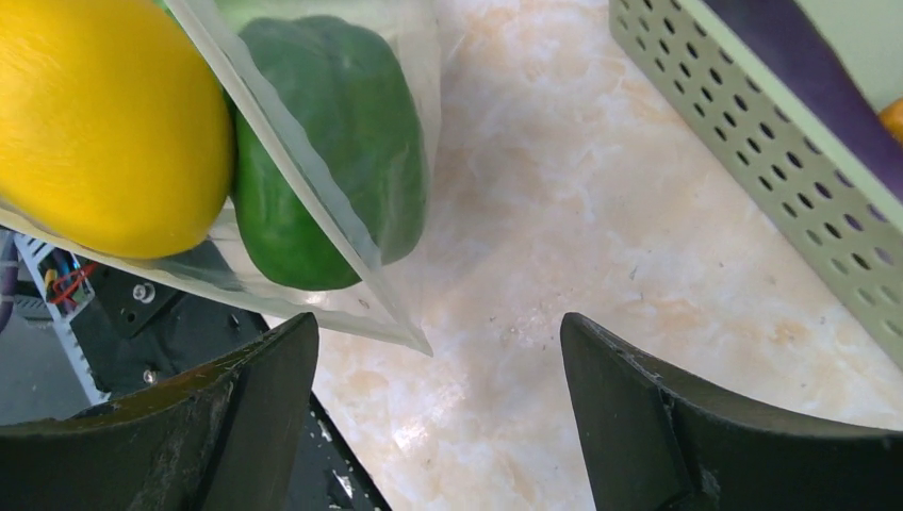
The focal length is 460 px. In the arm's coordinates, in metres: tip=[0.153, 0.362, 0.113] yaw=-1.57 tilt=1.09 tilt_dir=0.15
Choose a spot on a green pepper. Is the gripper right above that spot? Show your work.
Green pepper: at (327, 63)
Going straight down, the gripper lands at: (493, 335)
Gap right in the picture ≈ -0.026 m
Gap up in the picture ≈ 0.074 m
Picture right, in the arm's axes = (cos(yaw), sin(yaw)) = (cos(-1.57), sin(-1.57)) = (0.001, -1.000)
Picture up, in the arm's axes = (-sin(yaw), cos(yaw)) = (1.000, 0.001)
Move = gap right × picture right + gap up × picture up = -0.026 × (0.001, -1.000) + 0.074 × (1.000, 0.001) = (0.074, 0.026) m
Goal = tip + move = (0.153, 0.362) + (0.074, 0.026) = (0.227, 0.388) m
Length of the move = √(0.074² + 0.026²) = 0.078 m
Lined up (within 0.02 m)? 0.078 ≥ 0.02, so no
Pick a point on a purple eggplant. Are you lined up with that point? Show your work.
Purple eggplant: at (772, 26)
Going straight down, the gripper lands at: (493, 335)
Gap right in the picture ≈ 0.127 m
Gap up in the picture ≈ 0.122 m
Picture right, in the arm's axes = (cos(yaw), sin(yaw)) = (cos(-1.57), sin(-1.57)) = (0.001, -1.000)
Picture up, in the arm's axes = (-sin(yaw), cos(yaw)) = (1.000, 0.001)
Move = gap right × picture right + gap up × picture up = 0.127 × (0.001, -1.000) + 0.122 × (1.000, 0.001) = (0.122, -0.127) m
Goal = tip + move = (0.153, 0.362) + (0.122, -0.127) = (0.275, 0.235) m
Length of the move = √(0.122² + (-0.127)²) = 0.176 m
Lined up (within 0.02 m)? 0.176 ≥ 0.02, so no
